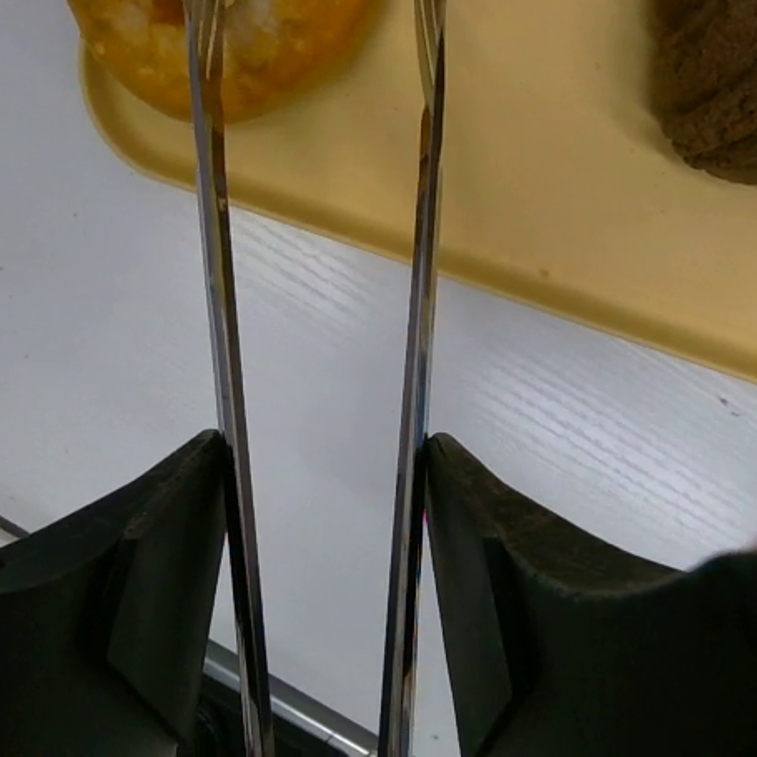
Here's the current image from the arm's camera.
The TCP must translate sideways to align with the small orange-tan roll seen at (300,20), by 0.9 centimeters left.
The axial distance from the jaws to the small orange-tan roll seen at (300,20) is 10.9 centimeters.
The arm's lateral step to align the jaws with the yellow tray seen at (573,215) is 8.2 centimeters right.
Looking down the gripper's axis, the fingertips are behind the yellow tray seen at (573,215) by 10.0 centimeters.
